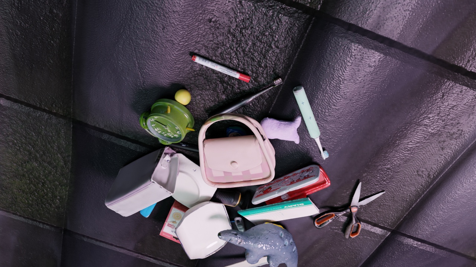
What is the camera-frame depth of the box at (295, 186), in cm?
94.0
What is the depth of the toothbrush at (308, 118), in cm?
85.9
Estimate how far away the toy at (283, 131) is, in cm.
86.8
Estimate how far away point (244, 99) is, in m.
0.830
